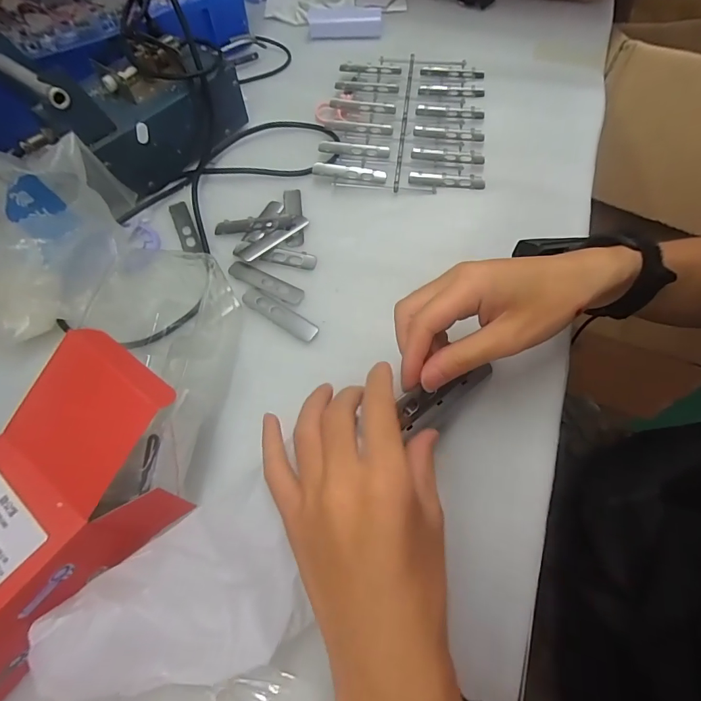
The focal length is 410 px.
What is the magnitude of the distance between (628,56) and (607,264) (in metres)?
0.425

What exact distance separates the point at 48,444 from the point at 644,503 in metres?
0.473

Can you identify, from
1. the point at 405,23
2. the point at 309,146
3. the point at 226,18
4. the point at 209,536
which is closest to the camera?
the point at 209,536

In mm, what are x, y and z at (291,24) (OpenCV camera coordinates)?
(-85, -474, 595)

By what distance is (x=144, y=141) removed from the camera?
0.401 metres

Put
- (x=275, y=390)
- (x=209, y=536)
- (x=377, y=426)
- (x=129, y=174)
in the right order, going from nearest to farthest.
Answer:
(x=377, y=426)
(x=209, y=536)
(x=275, y=390)
(x=129, y=174)

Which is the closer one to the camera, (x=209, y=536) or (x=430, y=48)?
(x=209, y=536)

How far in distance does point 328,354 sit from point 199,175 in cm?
26.4

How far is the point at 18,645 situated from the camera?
0.219 metres

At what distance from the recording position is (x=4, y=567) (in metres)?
0.209

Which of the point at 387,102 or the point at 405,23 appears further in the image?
the point at 405,23

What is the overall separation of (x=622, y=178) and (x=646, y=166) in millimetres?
28

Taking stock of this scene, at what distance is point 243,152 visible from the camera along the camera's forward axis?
1.501 feet

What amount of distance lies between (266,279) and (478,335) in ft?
0.683

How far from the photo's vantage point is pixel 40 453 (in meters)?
0.231

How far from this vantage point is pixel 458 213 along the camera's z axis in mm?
404

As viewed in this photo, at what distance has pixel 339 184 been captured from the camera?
1.397ft

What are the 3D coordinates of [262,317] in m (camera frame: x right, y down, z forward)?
(-0.078, -0.029, 0.361)

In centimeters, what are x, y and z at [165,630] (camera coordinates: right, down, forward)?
(-10.0, 15.1, 22.1)

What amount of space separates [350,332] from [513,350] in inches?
5.62

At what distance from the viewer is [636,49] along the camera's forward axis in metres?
0.493

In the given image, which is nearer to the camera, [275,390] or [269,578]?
[269,578]

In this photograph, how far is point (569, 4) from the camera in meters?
0.594
